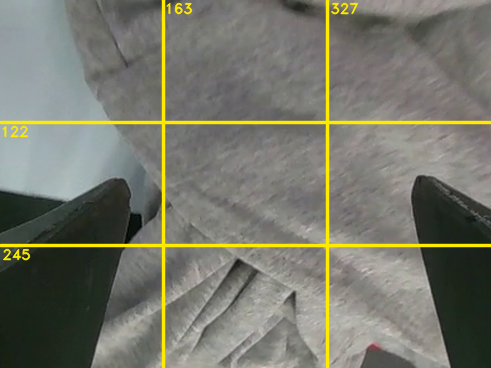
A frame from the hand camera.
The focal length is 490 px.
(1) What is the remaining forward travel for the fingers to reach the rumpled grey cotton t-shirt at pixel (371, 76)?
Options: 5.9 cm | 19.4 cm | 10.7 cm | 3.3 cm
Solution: 5.9 cm
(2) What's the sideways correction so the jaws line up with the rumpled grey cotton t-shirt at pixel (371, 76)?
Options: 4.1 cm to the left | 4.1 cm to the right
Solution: 4.1 cm to the right
